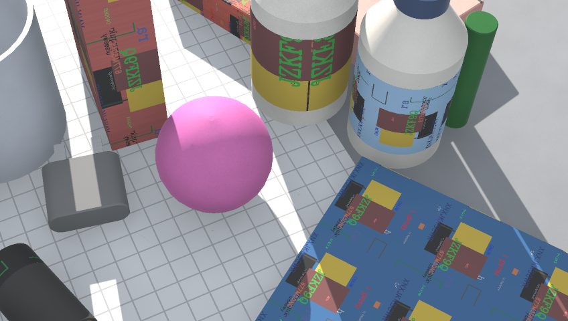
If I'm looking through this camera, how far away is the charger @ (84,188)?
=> 490 millimeters
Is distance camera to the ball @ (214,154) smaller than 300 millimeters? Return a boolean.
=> false
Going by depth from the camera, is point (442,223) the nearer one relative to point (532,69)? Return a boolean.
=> true
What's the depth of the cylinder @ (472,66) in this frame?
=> 498 millimeters
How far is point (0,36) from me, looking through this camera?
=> 526 millimeters
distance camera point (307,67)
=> 497 millimeters
